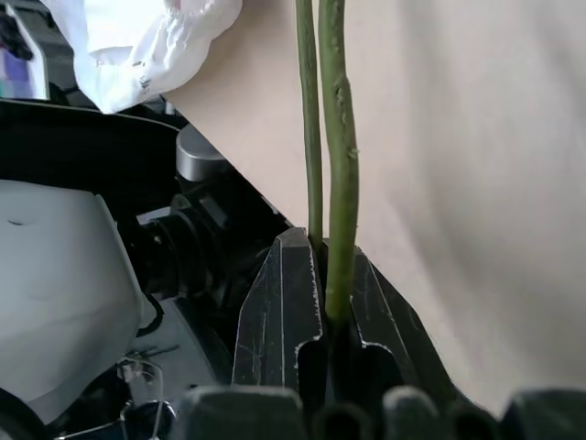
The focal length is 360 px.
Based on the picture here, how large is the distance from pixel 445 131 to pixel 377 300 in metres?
0.07

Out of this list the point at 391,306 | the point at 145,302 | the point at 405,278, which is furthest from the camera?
the point at 145,302

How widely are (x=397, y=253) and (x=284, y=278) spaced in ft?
0.24

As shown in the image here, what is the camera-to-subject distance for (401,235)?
0.13 meters

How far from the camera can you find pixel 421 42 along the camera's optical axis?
11.1 centimetres

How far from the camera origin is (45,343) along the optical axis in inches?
9.59

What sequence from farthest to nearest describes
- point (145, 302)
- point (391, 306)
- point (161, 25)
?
point (145, 302), point (161, 25), point (391, 306)

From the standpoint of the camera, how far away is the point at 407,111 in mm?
118

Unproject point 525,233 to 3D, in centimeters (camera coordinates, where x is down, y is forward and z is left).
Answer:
(0.4, 10.1, -6.6)

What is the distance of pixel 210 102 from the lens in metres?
0.19

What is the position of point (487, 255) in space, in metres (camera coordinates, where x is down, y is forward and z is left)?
(0.011, 0.109, -0.060)

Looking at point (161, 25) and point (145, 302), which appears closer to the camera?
point (161, 25)

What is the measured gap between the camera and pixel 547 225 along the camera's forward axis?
97 millimetres

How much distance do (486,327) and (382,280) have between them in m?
0.06

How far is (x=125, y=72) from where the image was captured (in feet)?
0.75

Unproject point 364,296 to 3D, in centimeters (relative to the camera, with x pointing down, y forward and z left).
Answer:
(1.4, 6.8, -1.4)

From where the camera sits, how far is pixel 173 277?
34.4 cm

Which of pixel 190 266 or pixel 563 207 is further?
pixel 190 266

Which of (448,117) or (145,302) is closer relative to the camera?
(448,117)

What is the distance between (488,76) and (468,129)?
15 millimetres

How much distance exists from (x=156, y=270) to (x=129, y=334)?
2.36 inches

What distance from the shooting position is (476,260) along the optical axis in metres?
0.11

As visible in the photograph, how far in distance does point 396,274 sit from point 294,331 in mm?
83
